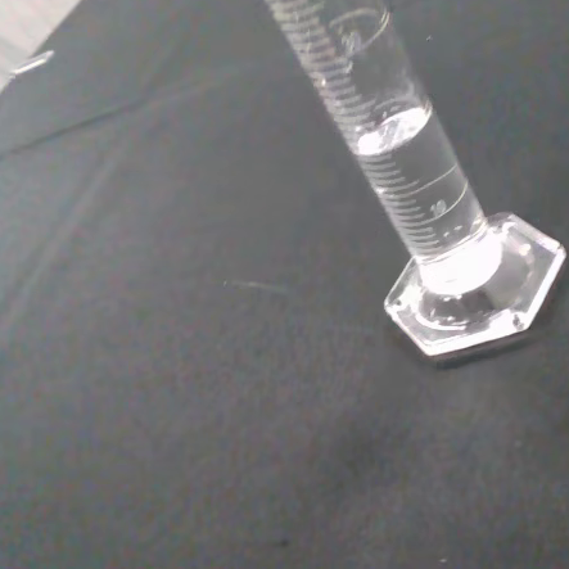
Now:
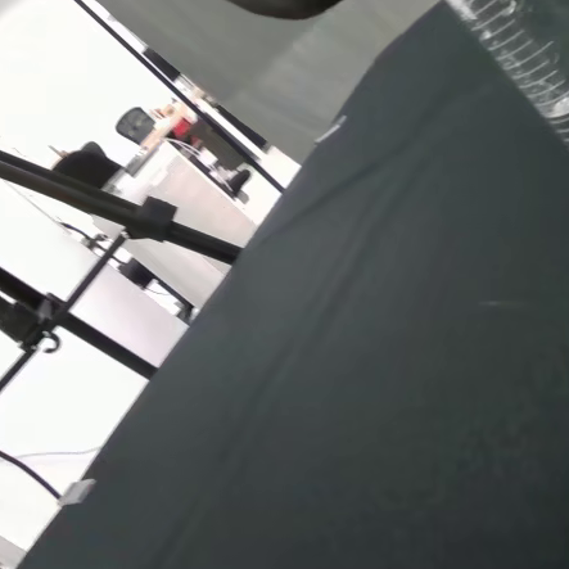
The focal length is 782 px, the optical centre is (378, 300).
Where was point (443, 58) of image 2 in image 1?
[172, 18]
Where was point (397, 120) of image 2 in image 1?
[121, 73]
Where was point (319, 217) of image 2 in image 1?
[29, 164]
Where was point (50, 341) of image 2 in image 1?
out of view
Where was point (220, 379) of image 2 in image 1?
out of view
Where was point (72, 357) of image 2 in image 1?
out of view
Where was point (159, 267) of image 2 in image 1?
out of view
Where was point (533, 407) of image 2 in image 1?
[299, 382]
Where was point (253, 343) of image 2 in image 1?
out of view
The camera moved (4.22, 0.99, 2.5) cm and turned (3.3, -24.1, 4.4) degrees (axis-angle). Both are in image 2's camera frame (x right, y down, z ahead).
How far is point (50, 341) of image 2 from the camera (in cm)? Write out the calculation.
Match in image 1: out of view, so can't triangulate
Depth: about 78.9 cm
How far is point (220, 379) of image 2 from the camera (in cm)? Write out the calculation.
Match in image 1: out of view, so can't triangulate
Depth: about 47.9 cm
